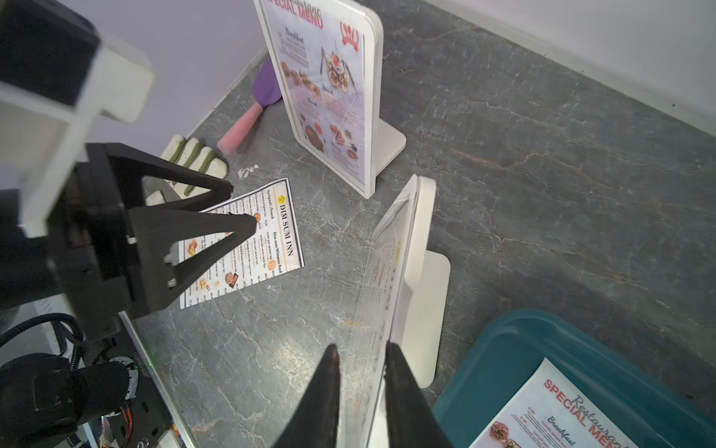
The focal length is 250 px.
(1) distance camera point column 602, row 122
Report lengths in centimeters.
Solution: Somewhere near 32.9 centimeters.
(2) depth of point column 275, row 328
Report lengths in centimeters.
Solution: Maybe 34.5 centimeters.
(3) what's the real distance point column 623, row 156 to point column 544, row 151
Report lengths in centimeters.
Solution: It's about 8.8 centimeters.
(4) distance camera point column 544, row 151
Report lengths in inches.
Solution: Roughly 13.2 inches from the viewpoint.
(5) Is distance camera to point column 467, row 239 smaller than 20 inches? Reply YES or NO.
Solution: YES.
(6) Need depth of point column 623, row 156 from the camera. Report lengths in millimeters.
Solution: The depth is 314 millimeters.
